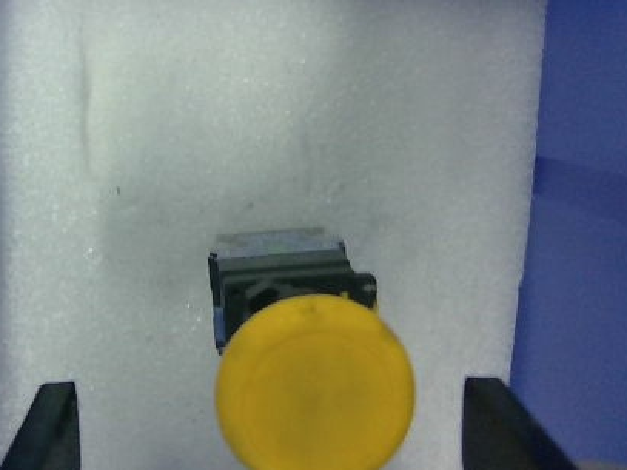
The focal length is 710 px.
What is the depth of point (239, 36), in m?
0.209
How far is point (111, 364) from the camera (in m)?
0.212
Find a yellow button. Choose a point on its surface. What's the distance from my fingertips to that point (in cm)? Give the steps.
Where the fingertips would meet: pixel (265, 406), depth ~ 16.0 cm
Yellow button: pixel (315, 393), depth ~ 13.9 cm
Ahead = object depth - fingertip depth = 13.9 - 16.0 = -2.1 cm
Right of the fingertips ~ 0.8 cm
Down from the fingertips ~ -1.0 cm
Distance = sqrt(ahead**2 + right**2 + down**2) = sqrt((-2.1)**2 + 0.8**2 + (-1.0)**2) = 2.5 cm
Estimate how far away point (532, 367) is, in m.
0.209
